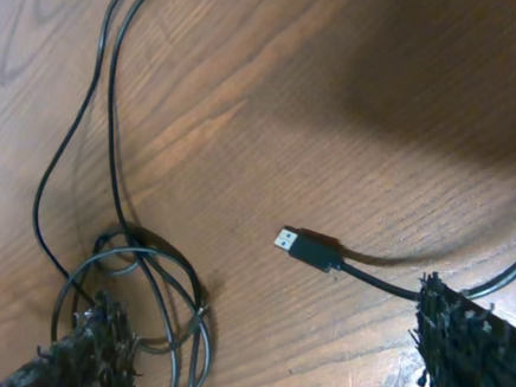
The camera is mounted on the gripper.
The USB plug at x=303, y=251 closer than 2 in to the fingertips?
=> no
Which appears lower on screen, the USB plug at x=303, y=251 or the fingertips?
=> the fingertips
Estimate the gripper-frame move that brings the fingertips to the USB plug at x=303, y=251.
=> 1.0 in right, 2.4 in down and 5.0 in forward
